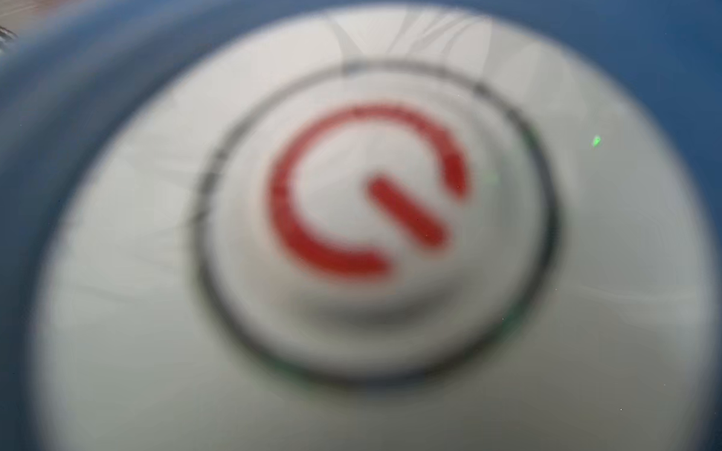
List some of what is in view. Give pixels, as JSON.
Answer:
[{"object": "red power symbol", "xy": [376, 192]}]

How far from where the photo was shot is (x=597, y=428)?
0.182 ft

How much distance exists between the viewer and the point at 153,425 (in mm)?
84

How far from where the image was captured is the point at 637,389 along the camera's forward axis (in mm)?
59

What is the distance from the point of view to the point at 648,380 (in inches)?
2.40

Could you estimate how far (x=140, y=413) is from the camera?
0.078 meters

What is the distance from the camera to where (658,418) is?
5.7 centimetres

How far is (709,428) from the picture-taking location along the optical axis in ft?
0.201
